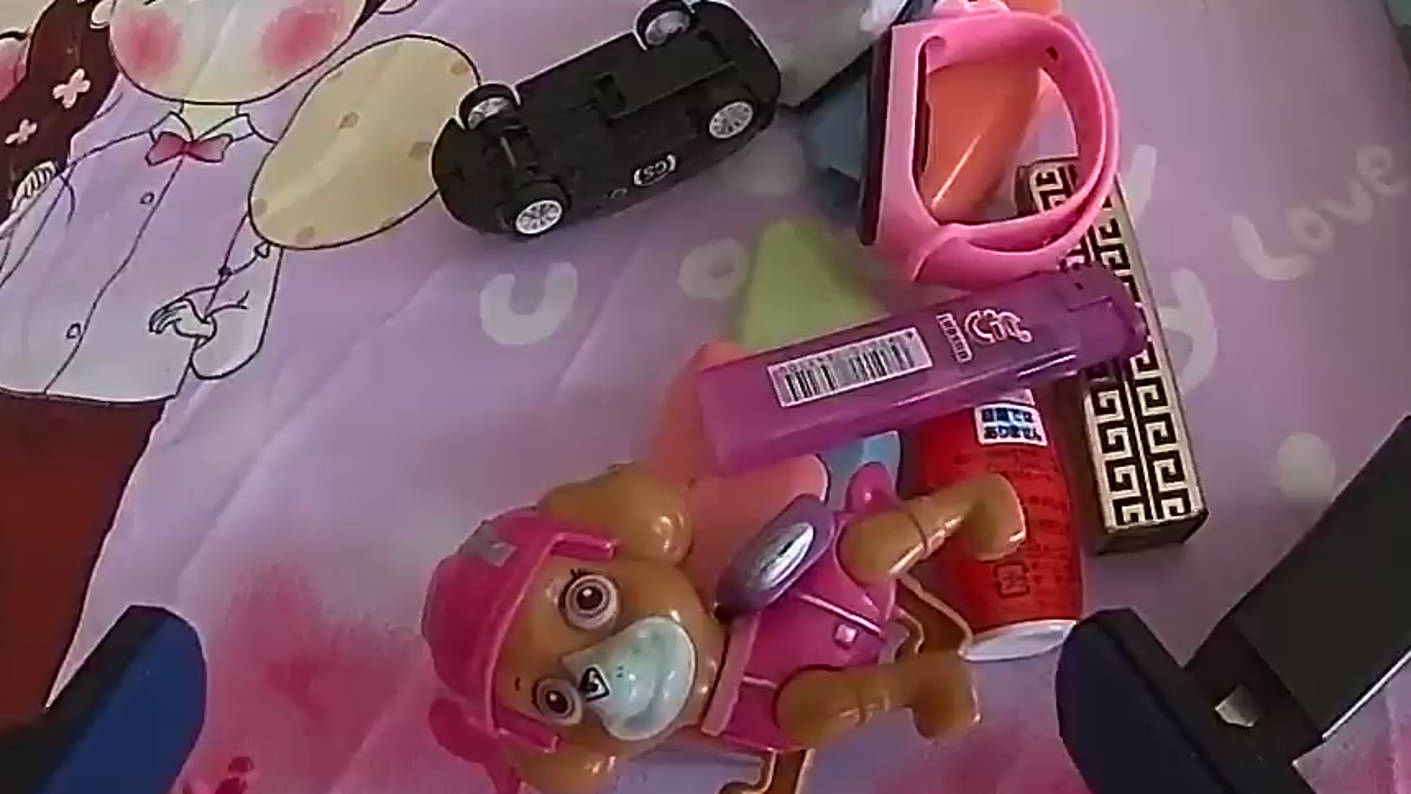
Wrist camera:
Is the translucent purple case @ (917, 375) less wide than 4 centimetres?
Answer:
Yes
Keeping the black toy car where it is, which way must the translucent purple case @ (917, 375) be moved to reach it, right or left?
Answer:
Left
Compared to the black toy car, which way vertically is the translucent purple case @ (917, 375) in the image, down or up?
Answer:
Down
